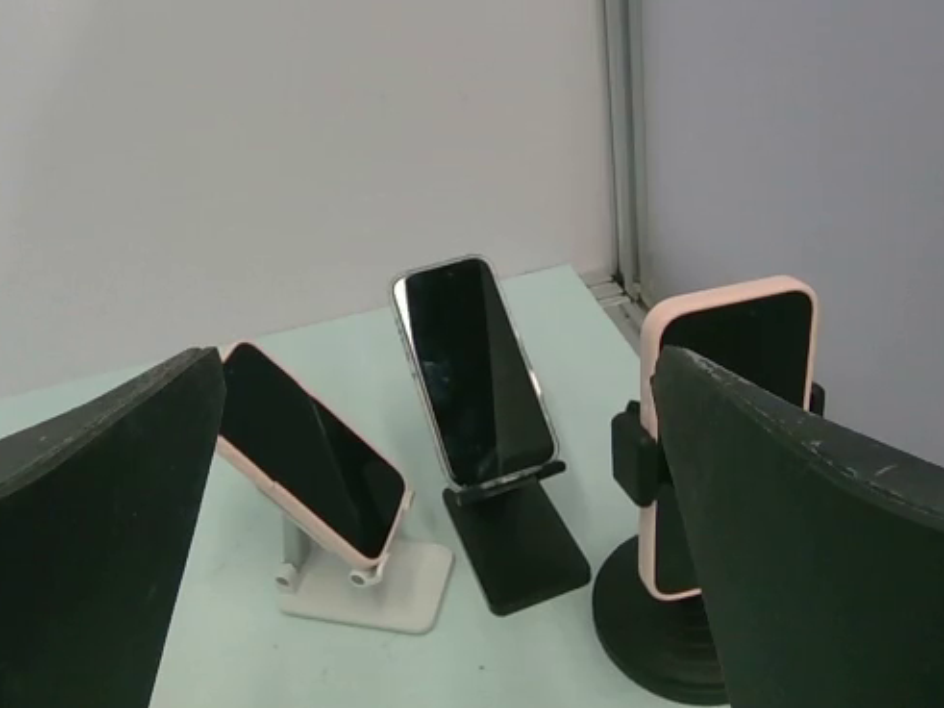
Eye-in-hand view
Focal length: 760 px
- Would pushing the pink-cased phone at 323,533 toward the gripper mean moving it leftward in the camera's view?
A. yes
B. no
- B.
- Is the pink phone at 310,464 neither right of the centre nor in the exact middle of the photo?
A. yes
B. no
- A.
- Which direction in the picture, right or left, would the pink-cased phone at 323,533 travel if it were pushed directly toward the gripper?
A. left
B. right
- B.
